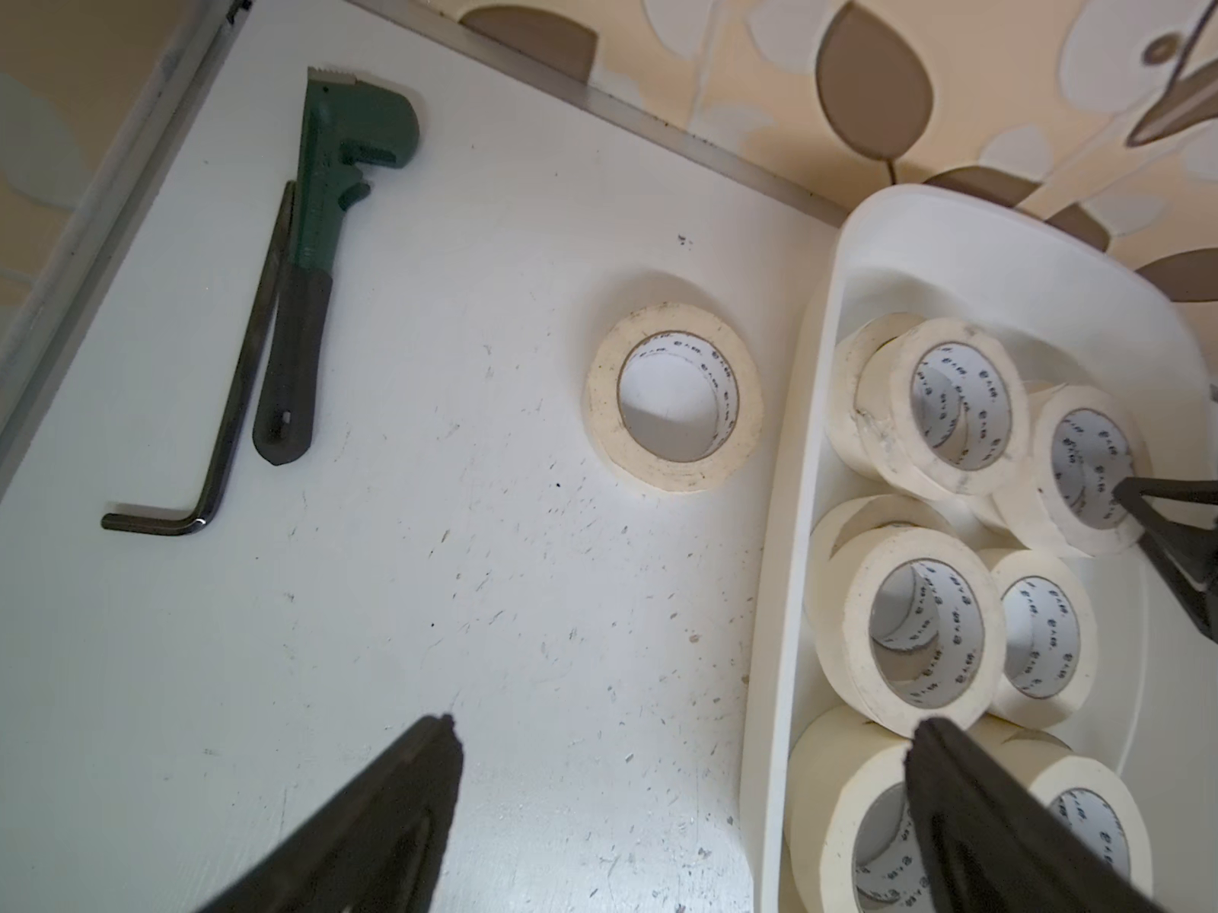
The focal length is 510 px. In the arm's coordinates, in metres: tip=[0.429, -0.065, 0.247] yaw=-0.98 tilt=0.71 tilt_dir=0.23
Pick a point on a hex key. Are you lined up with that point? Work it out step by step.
Hex key: pixel (117, 521)
Spot straight below the gripper: (573, 614)
Gap right in the image ≈ -0.232 m
Gap up in the image ≈ 0.049 m
Image right, in the arm's axes = (cos(yaw), sin(yaw)) = (cos(-0.98), sin(-0.98)) = (0.557, -0.830)
Image up, in the arm's axes = (-sin(yaw), cos(yaw)) = (0.830, 0.557)
Move = gap right × image right + gap up × image up = -0.232 × (0.557, -0.830) + 0.049 × (0.830, 0.557) = (-0.089, 0.220) m
Goal = tip + move = (0.429, -0.065) + (-0.089, 0.220) = (0.340, 0.155) m
Length of the move = √((-0.089)² + 0.220²) = 0.237 m
Lined up (within 0.02 m)? 0.237 ≥ 0.02, so no
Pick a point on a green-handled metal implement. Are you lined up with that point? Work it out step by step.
Green-handled metal implement: pixel (361, 125)
Spot straight below the gripper: (573, 614)
Gap right in the image ≈ -0.140 m
Gap up in the image ≈ 0.273 m
Image right, in the arm's axes = (cos(yaw), sin(yaw)) = (cos(-0.98), sin(-0.98)) = (0.557, -0.830)
Image up, in the arm's axes = (-sin(yaw), cos(yaw)) = (0.830, 0.557)
Move = gap right × image right + gap up × image up = -0.140 × (0.557, -0.830) + 0.273 × (0.830, 0.557) = (0.149, 0.268) m
Goal = tip + move = (0.429, -0.065) + (0.149, 0.268) = (0.578, 0.203) m
Length of the move = √(0.149² + 0.268²) = 0.307 m
Lined up (within 0.02 m)? 0.307 ≥ 0.02, so no
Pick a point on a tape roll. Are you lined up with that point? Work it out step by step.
Tape roll: pixel (665, 337)
Spot straight below the gripper: (573, 614)
Gap right in the image ≈ 0.048 m
Gap up in the image ≈ 0.163 m
Image right, in the arm's axes = (cos(yaw), sin(yaw)) = (cos(-0.98), sin(-0.98)) = (0.557, -0.830)
Image up, in the arm's axes = (-sin(yaw), cos(yaw)) = (0.830, 0.557)
Move = gap right × image right + gap up × image up = 0.048 × (0.557, -0.830) + 0.163 × (0.830, 0.557) = (0.162, 0.051) m
Goal = tip + move = (0.429, -0.065) + (0.162, 0.051) = (0.591, -0.014) m
Length of the move = √(0.162² + 0.051²) = 0.170 m
Lined up (within 0.02 m)? 0.170 ≥ 0.02, so no
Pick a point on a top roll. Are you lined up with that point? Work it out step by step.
Top roll: pixel (939, 391)
Spot straight below the gripper: (573, 614)
Gap right in the image ≈ 0.255 m
Gap up in the image ≈ 0.145 m
Image right, in the arm's axes = (cos(yaw), sin(yaw)) = (cos(-0.98), sin(-0.98)) = (0.557, -0.830)
Image up, in the arm's axes = (-sin(yaw), cos(yaw)) = (0.830, 0.557)
Move = gap right × image right + gap up × image up = 0.255 × (0.557, -0.830) + 0.145 × (0.830, 0.557) = (0.262, -0.131) m
Goal = tip + move = (0.429, -0.065) + (0.262, -0.131) = (0.691, -0.196) m
Length of the move = √(0.262² + (-0.131)²) = 0.293 m
Lined up (within 0.02 m)? 0.293 ≥ 0.02, so no
